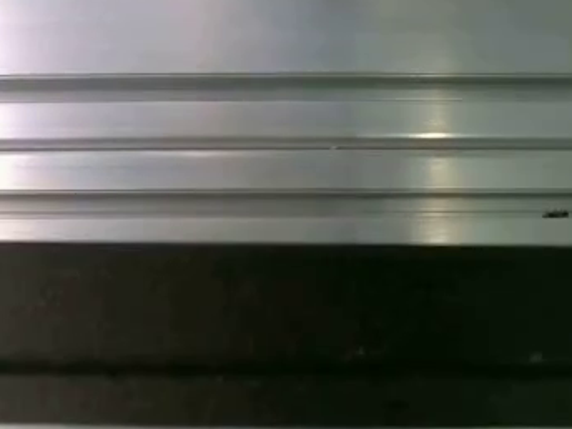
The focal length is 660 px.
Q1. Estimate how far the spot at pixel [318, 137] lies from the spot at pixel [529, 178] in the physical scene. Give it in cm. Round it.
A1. Straight line: 7cm.

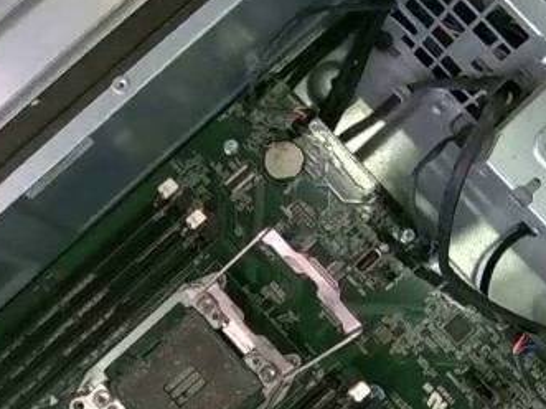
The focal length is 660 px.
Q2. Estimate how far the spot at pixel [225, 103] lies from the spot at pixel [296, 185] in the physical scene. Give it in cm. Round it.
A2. Straight line: 6cm.

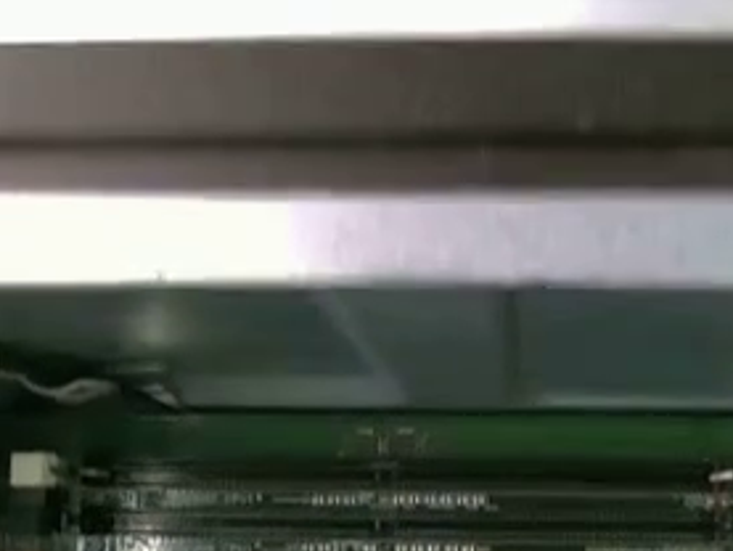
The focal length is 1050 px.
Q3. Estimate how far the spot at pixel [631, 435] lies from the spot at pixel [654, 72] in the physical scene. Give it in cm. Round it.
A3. Straight line: 15cm.

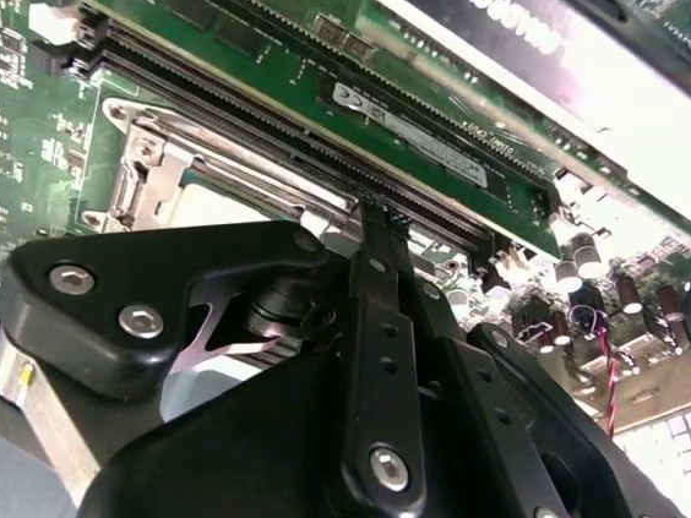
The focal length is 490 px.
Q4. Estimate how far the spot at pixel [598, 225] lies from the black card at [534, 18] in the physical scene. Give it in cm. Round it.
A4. Straight line: 13cm.

